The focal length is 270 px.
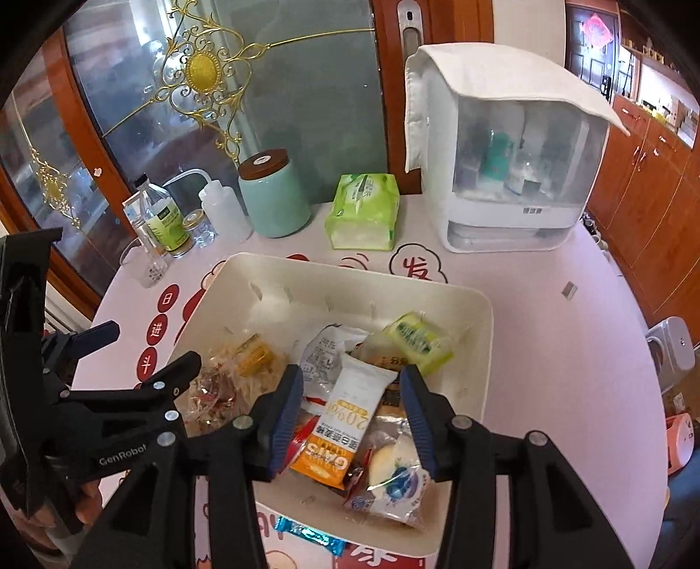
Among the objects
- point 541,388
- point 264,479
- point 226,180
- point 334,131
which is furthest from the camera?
point 226,180

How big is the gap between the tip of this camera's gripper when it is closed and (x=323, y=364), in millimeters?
139

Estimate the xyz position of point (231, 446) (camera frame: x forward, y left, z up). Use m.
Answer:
(0.065, 0.035, -0.043)

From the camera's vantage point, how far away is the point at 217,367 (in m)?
0.278

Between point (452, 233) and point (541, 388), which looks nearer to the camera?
point (541, 388)

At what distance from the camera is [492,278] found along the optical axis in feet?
1.164

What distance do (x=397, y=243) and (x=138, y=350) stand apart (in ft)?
1.620

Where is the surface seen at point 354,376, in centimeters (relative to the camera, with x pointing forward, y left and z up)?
(24.0, -0.3, -6.9)

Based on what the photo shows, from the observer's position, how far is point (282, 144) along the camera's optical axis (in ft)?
1.430

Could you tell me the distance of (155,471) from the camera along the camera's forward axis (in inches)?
1.96

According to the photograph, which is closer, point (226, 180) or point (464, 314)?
point (464, 314)

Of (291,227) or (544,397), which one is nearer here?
(544,397)

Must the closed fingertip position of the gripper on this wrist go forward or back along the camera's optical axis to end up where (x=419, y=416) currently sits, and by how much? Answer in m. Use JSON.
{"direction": "back", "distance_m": 0.041}

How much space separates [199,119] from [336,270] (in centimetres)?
41.2

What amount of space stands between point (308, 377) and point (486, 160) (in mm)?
323

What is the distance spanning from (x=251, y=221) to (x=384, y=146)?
295 millimetres

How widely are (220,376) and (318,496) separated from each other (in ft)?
0.553

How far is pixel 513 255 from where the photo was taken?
373mm

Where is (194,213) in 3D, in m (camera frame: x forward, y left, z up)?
(0.462, 0.323, 0.181)

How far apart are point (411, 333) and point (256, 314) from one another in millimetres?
221

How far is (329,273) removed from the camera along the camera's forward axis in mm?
295

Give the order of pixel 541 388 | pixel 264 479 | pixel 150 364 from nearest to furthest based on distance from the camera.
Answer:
pixel 264 479, pixel 541 388, pixel 150 364

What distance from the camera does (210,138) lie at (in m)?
0.394

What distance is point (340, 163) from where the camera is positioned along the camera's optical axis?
18.88 inches

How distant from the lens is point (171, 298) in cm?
42.4

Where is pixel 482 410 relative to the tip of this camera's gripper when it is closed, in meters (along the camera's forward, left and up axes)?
(0.050, -0.102, -0.049)

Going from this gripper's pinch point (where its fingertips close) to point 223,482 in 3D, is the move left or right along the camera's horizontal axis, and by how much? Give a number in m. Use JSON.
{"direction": "left", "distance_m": 0.034}
